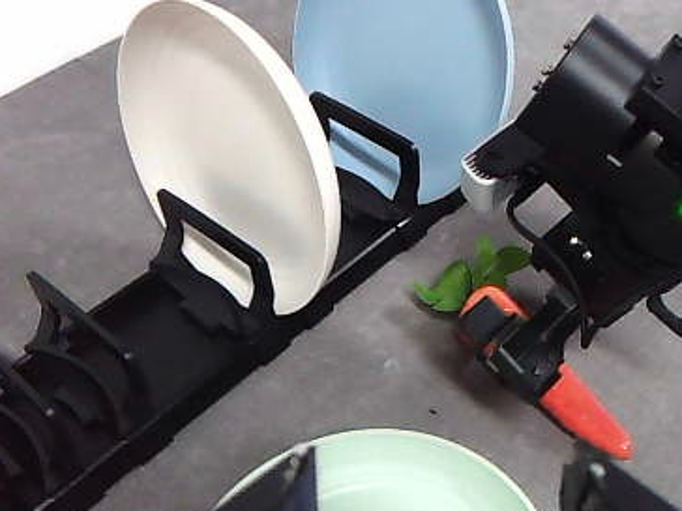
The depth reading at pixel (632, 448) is 48.5 cm.
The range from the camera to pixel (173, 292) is 60.9 cm.
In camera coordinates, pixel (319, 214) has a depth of 49.8 cm.
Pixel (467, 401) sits 52.7 cm from the camera.
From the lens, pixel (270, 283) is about 54.6 cm away.
